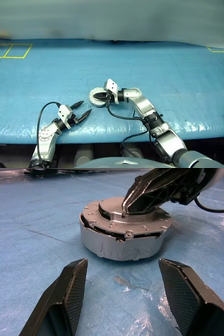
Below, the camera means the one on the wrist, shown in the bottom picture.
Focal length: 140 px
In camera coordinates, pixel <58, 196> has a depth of 30.9 cm.
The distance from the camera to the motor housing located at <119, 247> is 12.2 cm.
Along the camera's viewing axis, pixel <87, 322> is 9.0 cm out.
